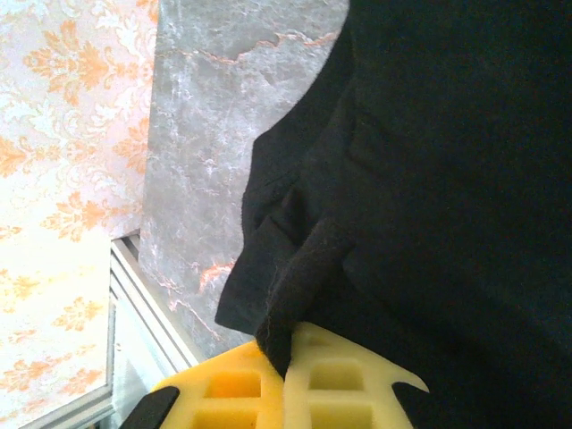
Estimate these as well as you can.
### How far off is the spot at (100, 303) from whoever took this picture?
about 0.420 meters

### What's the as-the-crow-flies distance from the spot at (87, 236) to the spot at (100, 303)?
about 0.108 meters

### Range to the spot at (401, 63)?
about 0.105 meters

